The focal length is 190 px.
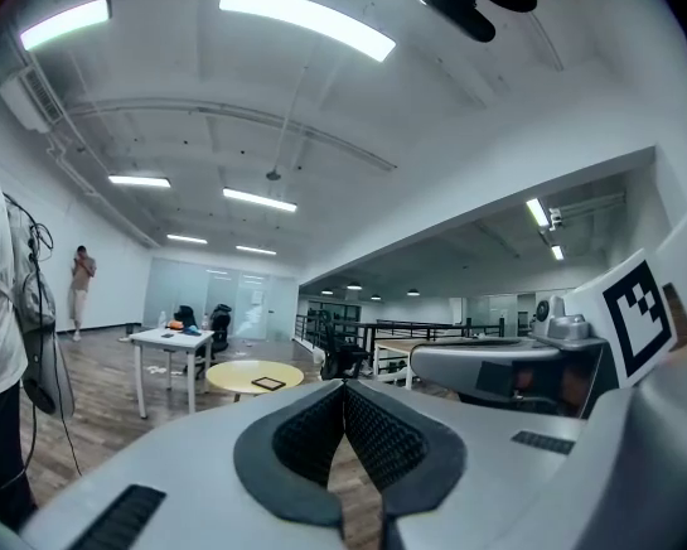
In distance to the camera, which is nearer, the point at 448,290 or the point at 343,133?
the point at 343,133

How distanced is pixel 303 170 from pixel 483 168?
296.9 centimetres

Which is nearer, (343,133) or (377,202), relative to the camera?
(343,133)

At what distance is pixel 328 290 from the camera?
6.905 meters

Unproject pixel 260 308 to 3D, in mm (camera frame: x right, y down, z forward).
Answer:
(-2969, 1173, 6414)

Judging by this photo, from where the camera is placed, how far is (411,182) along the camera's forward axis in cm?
244.3

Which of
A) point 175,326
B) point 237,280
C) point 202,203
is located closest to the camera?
point 175,326

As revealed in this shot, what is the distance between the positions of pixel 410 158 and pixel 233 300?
6.506 metres

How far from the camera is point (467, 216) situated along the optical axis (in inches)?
67.93

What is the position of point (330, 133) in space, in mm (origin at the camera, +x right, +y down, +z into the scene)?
(-171, -1955, 2309)

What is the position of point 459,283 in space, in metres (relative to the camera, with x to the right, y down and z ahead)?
(4.331, 0.267, 6.495)

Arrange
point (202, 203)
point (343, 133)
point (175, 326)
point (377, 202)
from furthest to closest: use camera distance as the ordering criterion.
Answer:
point (202, 203), point (377, 202), point (343, 133), point (175, 326)

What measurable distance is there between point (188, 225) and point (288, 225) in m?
3.552

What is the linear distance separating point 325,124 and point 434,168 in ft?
4.925

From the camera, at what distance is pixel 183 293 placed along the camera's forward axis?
5312 millimetres

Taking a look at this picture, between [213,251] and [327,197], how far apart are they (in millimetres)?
4695

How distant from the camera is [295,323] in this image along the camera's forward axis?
6803mm

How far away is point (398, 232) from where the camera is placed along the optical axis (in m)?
2.550

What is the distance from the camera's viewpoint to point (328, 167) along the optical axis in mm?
3235

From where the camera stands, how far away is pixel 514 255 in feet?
17.781

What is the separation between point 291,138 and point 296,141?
101 mm

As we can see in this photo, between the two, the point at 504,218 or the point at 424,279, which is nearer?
the point at 504,218

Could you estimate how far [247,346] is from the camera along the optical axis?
4867mm
